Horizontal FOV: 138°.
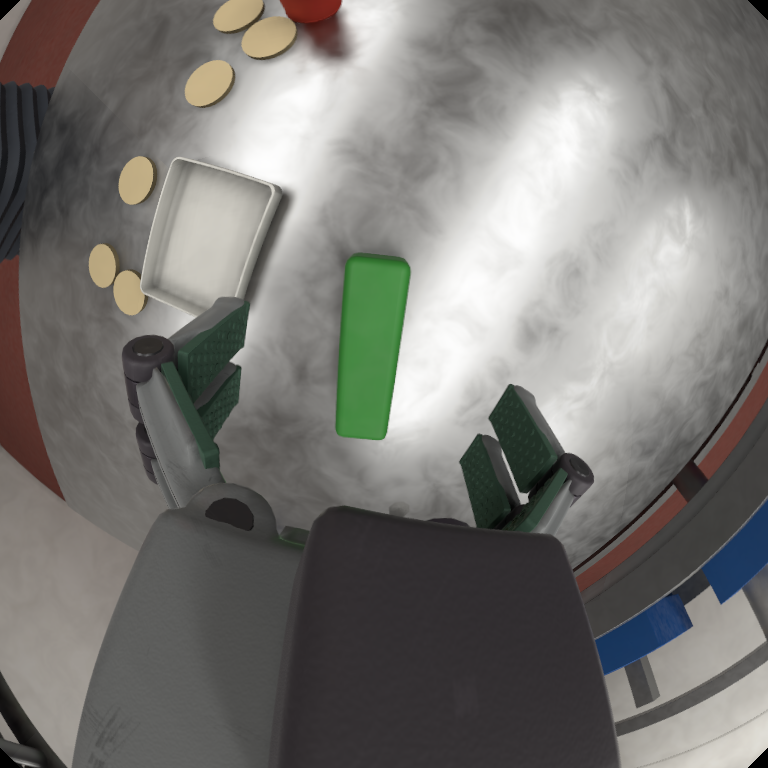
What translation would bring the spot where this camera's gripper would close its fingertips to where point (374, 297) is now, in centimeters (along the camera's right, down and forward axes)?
(-0.2, -8.1, 14.1)

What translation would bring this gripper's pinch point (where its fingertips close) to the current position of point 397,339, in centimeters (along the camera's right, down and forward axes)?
(1.9, -4.6, 16.3)

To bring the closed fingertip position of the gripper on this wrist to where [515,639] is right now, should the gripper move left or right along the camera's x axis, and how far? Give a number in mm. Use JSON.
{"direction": "right", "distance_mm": 18}

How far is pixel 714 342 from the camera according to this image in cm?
33.9

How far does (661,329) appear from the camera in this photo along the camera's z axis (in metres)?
0.334

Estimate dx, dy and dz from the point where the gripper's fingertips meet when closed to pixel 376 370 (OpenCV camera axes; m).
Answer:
(-0.001, -0.017, 0.176)

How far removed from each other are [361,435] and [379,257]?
190 mm

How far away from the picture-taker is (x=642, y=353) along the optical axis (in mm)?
354

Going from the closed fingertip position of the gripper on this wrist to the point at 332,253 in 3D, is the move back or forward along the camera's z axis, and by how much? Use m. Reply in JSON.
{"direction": "forward", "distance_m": 0.167}

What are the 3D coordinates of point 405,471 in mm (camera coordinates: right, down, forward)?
(31, 126, 447)

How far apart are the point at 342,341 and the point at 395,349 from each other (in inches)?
2.01

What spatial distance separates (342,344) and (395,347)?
0.166 ft

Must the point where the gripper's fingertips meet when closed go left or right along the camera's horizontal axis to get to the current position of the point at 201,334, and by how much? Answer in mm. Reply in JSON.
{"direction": "left", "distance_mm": 48}

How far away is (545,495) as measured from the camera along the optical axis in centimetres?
7.7

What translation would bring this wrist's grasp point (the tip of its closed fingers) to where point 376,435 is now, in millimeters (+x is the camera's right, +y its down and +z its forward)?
(-2, 54, 215)

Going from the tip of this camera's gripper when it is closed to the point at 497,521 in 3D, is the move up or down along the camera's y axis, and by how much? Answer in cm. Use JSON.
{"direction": "down", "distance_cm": 5.1}

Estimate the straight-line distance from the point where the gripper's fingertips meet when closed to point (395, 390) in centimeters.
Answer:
24.6

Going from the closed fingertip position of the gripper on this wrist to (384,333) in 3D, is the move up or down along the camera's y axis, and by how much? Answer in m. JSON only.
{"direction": "up", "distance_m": 0.051}

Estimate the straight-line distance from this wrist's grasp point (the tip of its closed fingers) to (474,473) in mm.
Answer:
62

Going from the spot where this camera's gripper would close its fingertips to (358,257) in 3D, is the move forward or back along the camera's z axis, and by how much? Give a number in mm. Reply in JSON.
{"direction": "forward", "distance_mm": 129}
